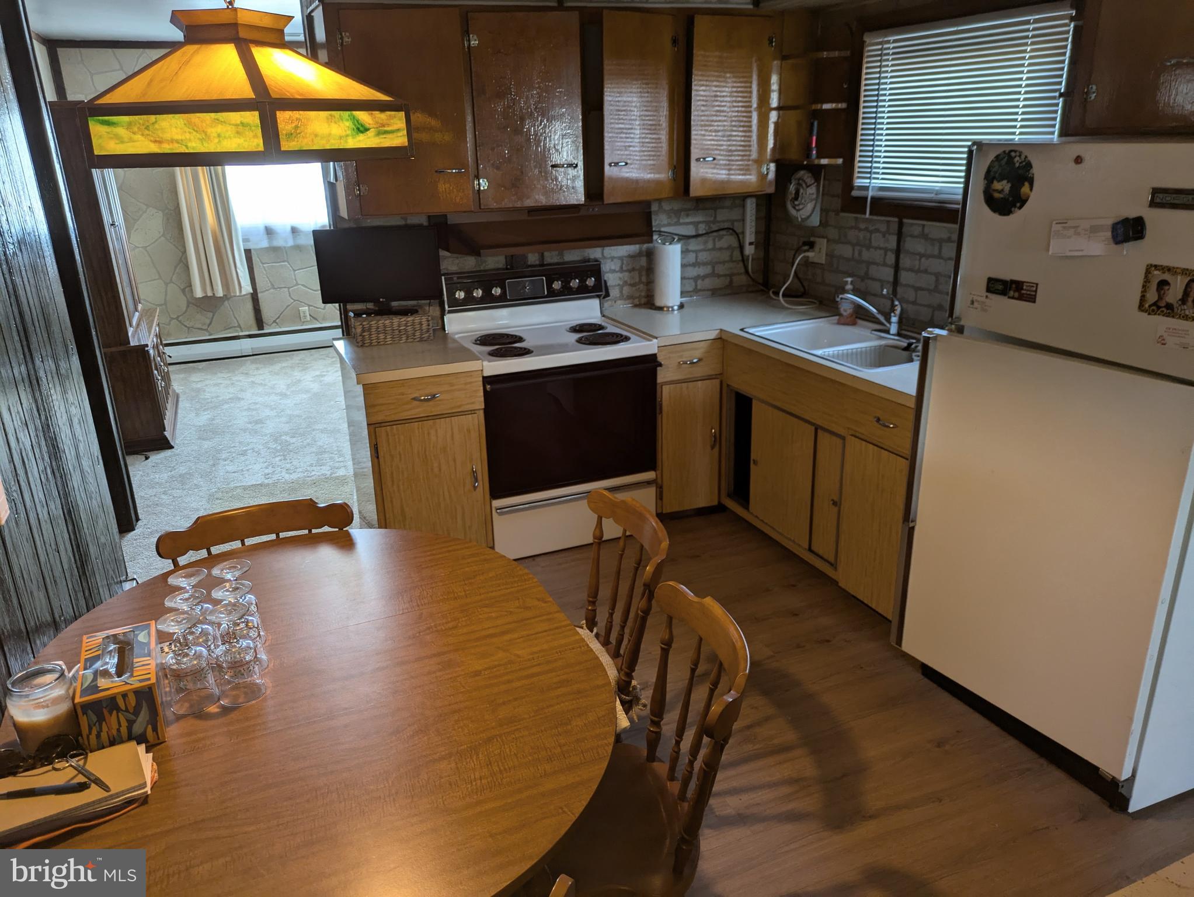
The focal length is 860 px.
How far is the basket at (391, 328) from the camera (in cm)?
378.1
